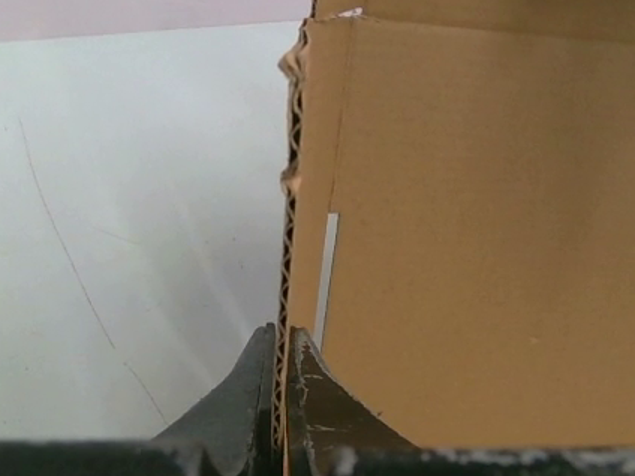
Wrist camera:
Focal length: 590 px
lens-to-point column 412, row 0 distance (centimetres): 18.3
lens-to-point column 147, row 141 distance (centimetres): 37.6
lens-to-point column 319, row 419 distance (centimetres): 8.7
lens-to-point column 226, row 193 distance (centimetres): 35.7
